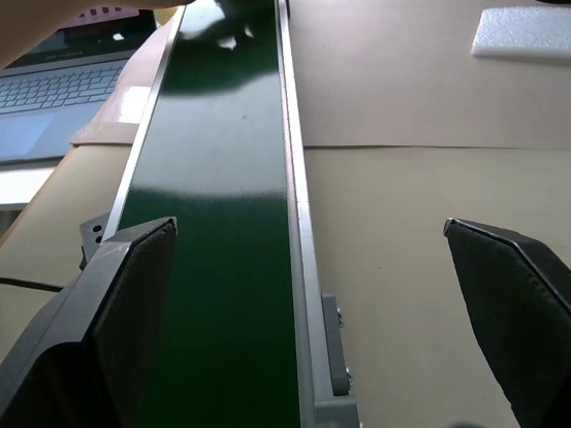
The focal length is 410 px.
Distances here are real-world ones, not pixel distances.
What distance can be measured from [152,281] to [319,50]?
0.387 m

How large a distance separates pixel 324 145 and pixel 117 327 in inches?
10.24

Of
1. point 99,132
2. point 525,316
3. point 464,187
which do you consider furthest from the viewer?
point 99,132

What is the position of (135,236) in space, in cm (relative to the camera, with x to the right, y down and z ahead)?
(-3.1, 0.5, 8.4)

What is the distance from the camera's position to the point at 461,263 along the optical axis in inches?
3.93

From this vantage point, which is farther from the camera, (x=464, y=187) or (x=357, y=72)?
(x=357, y=72)

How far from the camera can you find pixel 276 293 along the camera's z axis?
0.497 ft

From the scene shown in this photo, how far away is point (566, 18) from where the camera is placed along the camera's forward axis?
1.243 feet

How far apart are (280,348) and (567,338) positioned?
0.299ft

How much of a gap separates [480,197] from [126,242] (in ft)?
0.778

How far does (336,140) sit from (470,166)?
0.319ft

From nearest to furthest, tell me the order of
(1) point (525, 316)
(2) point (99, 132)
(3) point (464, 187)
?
(1) point (525, 316), (3) point (464, 187), (2) point (99, 132)

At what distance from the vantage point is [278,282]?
15.5 cm

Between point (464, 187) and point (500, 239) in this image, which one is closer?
point (500, 239)

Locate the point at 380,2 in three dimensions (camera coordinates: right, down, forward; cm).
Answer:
(11.3, -25.3, 48.0)

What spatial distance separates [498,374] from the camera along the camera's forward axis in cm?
8.2

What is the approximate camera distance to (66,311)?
0.207 ft

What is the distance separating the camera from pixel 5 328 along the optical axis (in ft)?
0.737

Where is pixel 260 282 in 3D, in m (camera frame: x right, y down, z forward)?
(-0.009, 0.026, 0.156)

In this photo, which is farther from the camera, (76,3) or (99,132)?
(99,132)

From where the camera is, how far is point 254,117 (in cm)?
22.2

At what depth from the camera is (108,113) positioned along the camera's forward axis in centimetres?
36.7

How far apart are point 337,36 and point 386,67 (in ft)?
0.283
